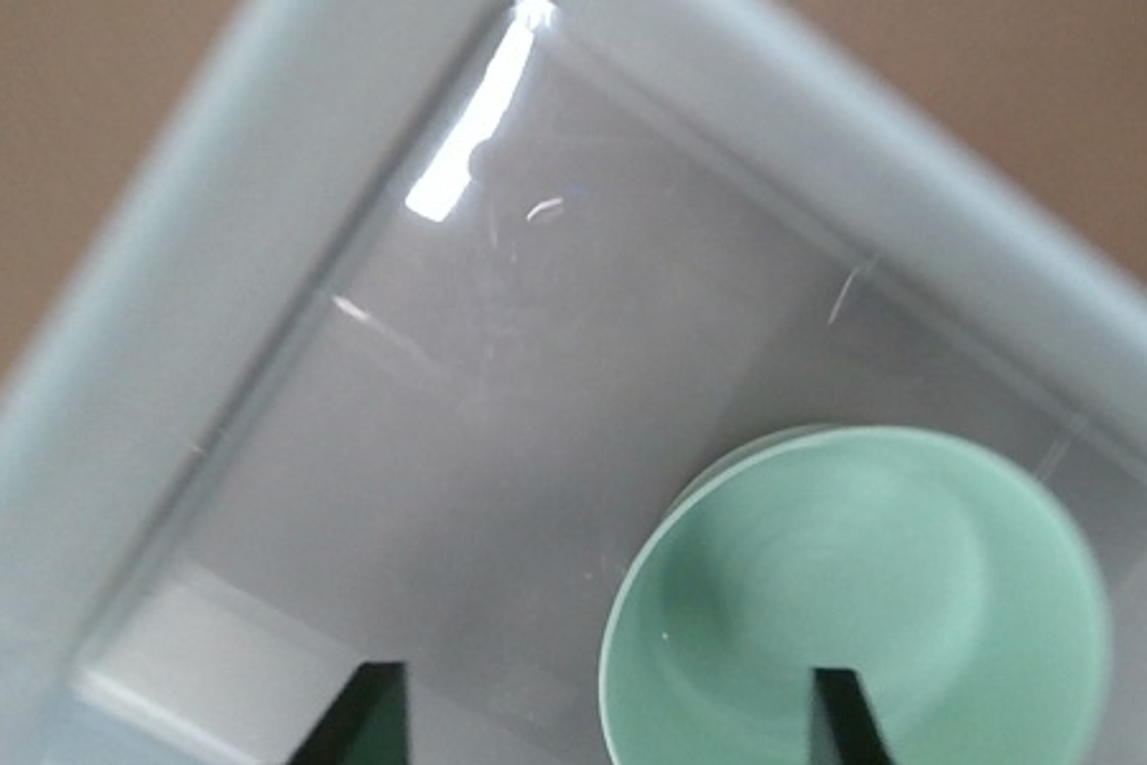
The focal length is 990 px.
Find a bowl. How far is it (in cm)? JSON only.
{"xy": [893, 605], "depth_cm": 27.4}
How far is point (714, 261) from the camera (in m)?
0.255
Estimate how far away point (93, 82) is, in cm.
23.7
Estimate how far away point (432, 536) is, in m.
0.263
